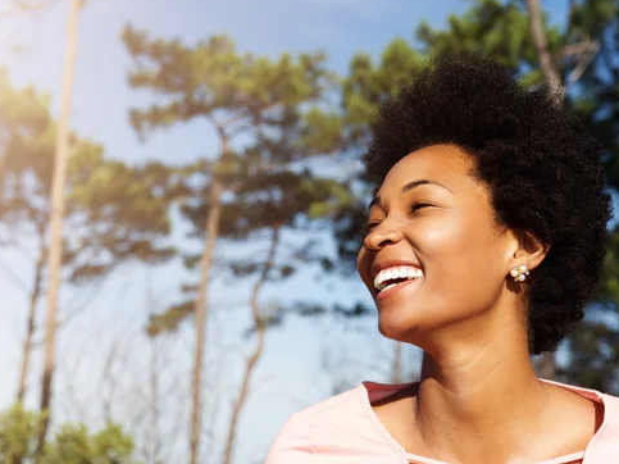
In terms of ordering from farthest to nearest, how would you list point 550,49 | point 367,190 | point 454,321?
point 367,190, point 550,49, point 454,321

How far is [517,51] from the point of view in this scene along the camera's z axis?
1593cm

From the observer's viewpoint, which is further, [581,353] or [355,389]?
[581,353]

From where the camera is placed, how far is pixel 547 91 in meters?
2.43

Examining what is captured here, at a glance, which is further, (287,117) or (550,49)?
(287,117)

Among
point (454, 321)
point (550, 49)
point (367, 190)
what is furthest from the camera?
point (367, 190)

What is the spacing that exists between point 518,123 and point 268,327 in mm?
17509

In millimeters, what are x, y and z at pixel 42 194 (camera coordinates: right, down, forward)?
(-6957, -987, 21432)

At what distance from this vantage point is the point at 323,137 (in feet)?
59.6

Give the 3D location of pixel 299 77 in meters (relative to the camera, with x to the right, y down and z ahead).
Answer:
(-0.23, -3.54, 18.83)

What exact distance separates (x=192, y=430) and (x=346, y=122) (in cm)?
732

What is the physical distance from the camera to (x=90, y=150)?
67.8 ft

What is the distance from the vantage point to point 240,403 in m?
19.0

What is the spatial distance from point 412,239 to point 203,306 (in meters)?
17.0

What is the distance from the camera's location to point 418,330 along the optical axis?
1.91 metres

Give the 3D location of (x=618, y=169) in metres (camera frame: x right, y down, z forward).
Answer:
(6.85, -1.38, 18.29)

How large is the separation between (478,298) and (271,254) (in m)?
18.1

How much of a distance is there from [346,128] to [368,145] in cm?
1566

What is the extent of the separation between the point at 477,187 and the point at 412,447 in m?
0.67

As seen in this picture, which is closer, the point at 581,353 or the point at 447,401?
the point at 447,401

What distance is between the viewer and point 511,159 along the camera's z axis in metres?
2.13

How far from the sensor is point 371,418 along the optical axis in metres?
2.09

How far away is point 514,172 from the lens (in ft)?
6.96
